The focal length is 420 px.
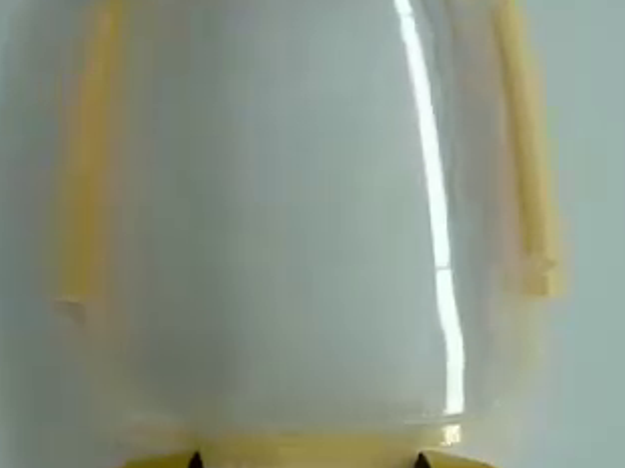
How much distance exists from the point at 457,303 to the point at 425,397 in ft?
0.106

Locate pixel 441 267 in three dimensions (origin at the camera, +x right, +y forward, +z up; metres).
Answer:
(0.042, 0.133, -0.010)

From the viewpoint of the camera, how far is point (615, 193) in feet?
0.471

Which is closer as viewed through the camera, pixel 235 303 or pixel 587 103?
pixel 235 303

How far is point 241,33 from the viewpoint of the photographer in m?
0.141

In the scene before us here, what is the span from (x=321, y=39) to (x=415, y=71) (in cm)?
3.6

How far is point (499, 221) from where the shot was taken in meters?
0.137

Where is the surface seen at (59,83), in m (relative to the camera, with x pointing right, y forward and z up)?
(-0.096, 0.134, 0.060)

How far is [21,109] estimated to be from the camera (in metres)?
0.132

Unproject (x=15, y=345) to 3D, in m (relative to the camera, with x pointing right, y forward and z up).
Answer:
(-0.105, 0.118, -0.037)

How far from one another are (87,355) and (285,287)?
0.070 m

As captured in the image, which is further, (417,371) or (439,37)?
(439,37)

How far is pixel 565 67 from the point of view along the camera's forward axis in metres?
0.151

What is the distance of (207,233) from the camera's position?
0.424 ft

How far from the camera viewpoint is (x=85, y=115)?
13.3cm

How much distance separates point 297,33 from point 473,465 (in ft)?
0.487

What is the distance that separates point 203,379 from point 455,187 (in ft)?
0.339

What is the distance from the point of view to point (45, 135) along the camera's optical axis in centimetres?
13.1

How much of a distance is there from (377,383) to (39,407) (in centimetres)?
11.7

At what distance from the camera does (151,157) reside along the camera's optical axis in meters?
0.132

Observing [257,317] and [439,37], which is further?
[439,37]
